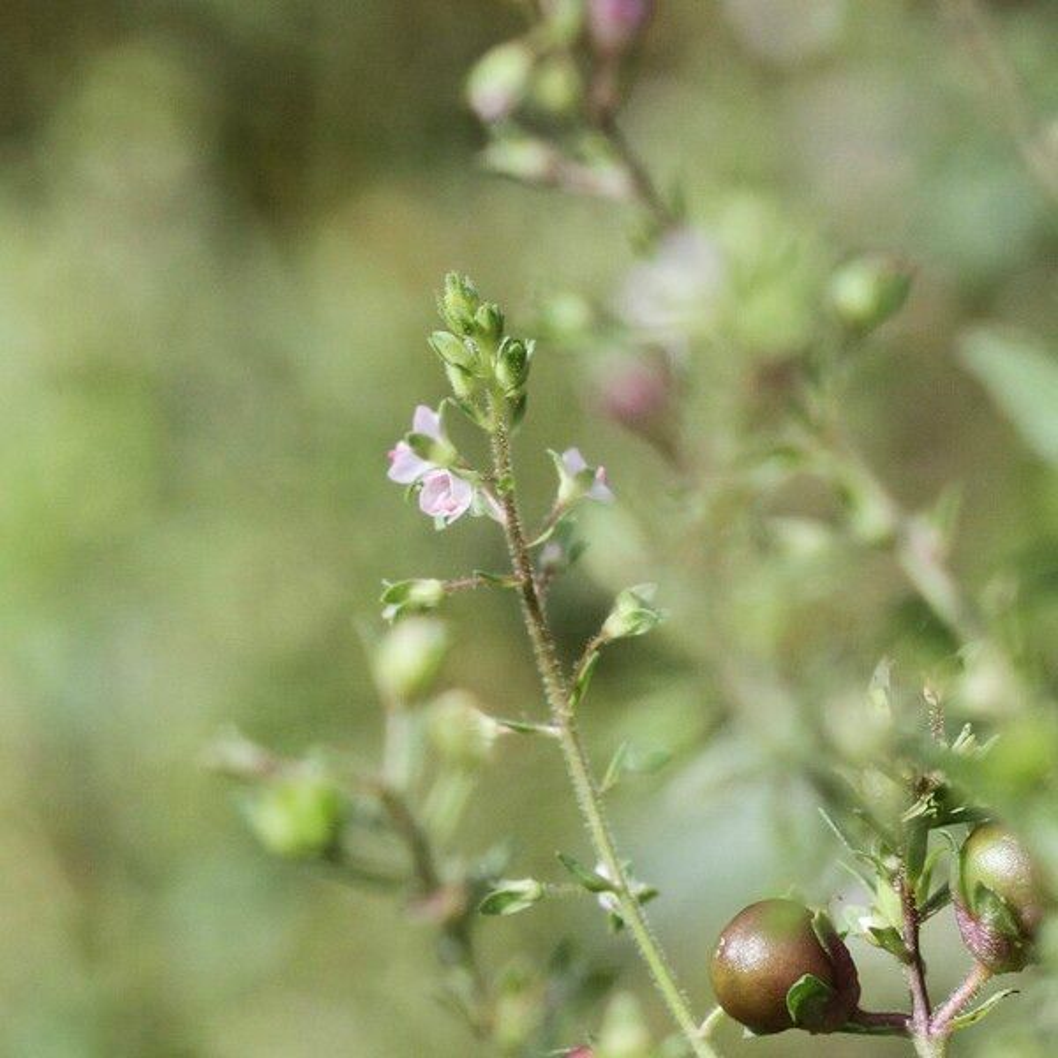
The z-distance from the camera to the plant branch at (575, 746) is twelve centimetres.
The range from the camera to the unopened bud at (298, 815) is fourteen centimetres.
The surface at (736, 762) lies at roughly eighteen centimetres from the camera.
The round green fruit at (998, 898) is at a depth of eleven centimetres.
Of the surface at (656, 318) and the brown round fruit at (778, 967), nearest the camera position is the brown round fruit at (778, 967).
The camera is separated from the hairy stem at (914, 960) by twelve centimetres.
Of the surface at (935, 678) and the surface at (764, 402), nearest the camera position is the surface at (935, 678).
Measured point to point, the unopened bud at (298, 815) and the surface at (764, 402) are six centimetres apart.
